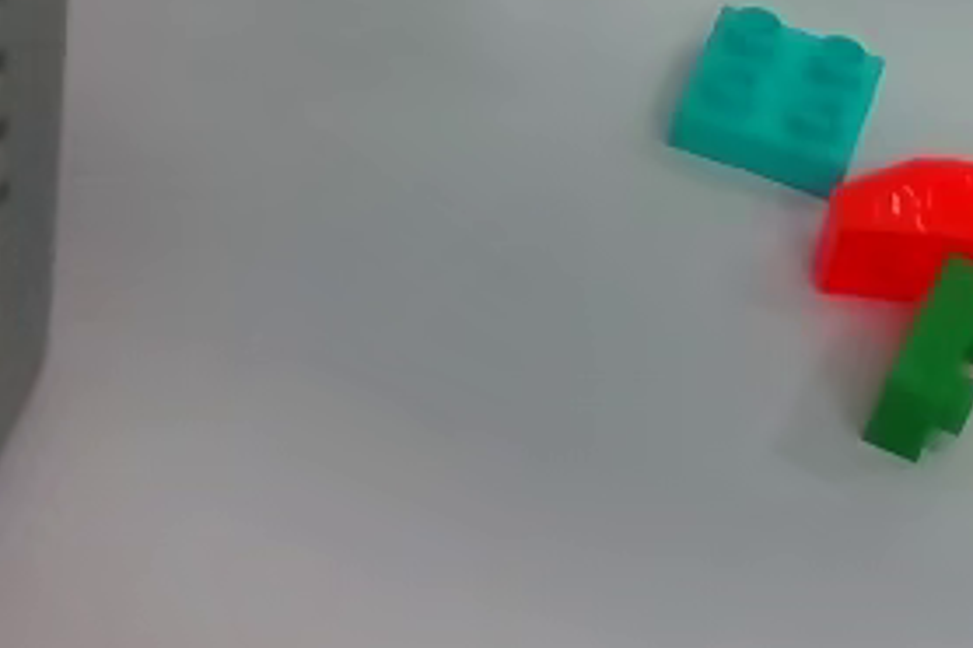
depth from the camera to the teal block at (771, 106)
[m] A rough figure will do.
Estimated at 0.36 m.
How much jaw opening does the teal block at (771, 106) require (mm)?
I'd estimate 30 mm.
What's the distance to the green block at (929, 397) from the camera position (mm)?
314 mm from the camera.
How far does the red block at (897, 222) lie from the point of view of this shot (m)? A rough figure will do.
Roughly 0.34 m.
